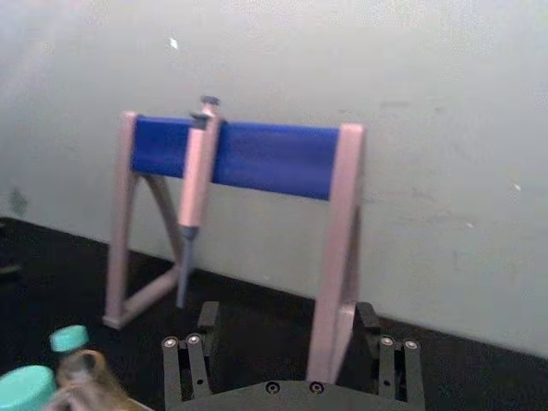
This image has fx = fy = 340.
<question>i need the depth for pixel (x=32, y=351)</question>
<answer>40.4 centimeters</answer>
<question>So how far away from us is pixel (x=473, y=22) in this picture?</question>
<answer>33.0 centimeters</answer>
<question>Estimate the distance between the camera and pixel (x=194, y=207).</question>
<answer>34.9 centimeters</answer>
<question>What depth would a depth sensor at the camera report for pixel (x=235, y=290)?</question>
<answer>52.4 centimeters</answer>
<question>How far is pixel (x=473, y=22) to pixel (x=32, y=351)?</question>
<answer>60.9 centimeters</answer>
